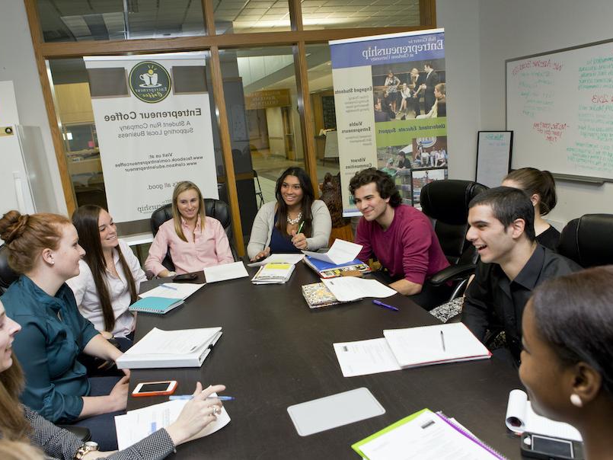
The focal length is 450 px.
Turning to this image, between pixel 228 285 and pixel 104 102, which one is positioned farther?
pixel 104 102

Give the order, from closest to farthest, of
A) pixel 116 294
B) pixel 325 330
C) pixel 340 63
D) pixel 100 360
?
pixel 325 330 → pixel 100 360 → pixel 116 294 → pixel 340 63

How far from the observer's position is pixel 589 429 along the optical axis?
2.24 feet

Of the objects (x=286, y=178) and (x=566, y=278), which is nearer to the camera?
(x=566, y=278)

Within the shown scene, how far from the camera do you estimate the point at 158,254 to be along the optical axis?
3136 mm

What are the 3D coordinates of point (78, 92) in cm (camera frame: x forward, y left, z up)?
(380, 193, 116)

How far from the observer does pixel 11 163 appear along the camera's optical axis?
3.21m

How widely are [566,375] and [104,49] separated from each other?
3999mm

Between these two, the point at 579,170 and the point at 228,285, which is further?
the point at 579,170

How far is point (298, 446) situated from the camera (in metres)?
1.07

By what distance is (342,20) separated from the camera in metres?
4.49

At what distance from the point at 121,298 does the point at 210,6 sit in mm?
2626

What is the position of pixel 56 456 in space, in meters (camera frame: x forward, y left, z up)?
(1.31, 0.73, -0.66)

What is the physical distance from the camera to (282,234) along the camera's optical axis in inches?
131

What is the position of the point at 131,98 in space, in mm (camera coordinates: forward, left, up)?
(3720, 1445, 1083)

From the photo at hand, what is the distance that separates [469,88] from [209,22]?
264 cm

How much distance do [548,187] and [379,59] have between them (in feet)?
6.74

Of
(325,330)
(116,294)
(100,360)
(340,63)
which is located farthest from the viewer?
(340,63)

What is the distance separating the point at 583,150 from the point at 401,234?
6.60 feet

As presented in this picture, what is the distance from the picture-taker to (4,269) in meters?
2.38

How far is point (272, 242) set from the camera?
11.0 feet

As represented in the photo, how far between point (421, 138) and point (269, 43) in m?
1.61

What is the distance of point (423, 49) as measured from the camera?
400cm
